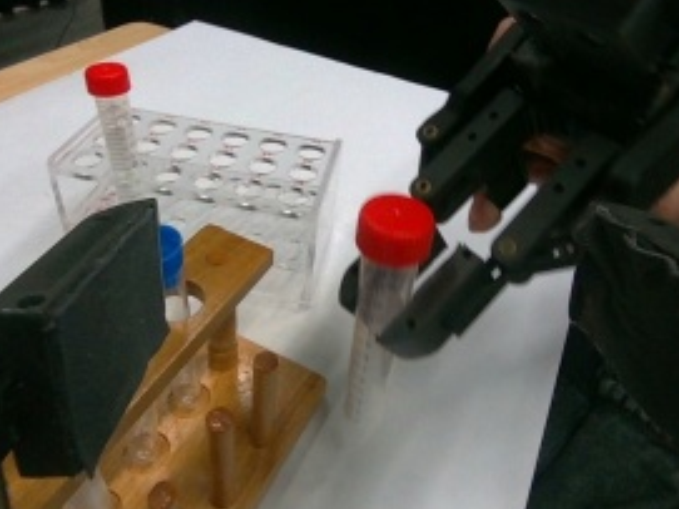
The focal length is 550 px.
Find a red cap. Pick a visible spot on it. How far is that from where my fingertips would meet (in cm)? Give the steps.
Where the fingertips would meet: pixel (364, 250), depth ≈ 11.4 cm
Red cap: pixel (397, 224), depth ≈ 14.8 cm
Forward = object depth - fingertip depth = 14.8 - 11.4 = 3.4 cm
Right of the fingertips ≈ 1.2 cm
Down from the fingertips ≈ -0.5 cm
Straight-line distance = √(forward² + right² + down²) = √(3.4² + 1.2² + (-0.5)²) = 3.6 cm
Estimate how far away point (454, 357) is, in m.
0.305
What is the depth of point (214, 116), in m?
0.499
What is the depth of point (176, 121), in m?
0.349
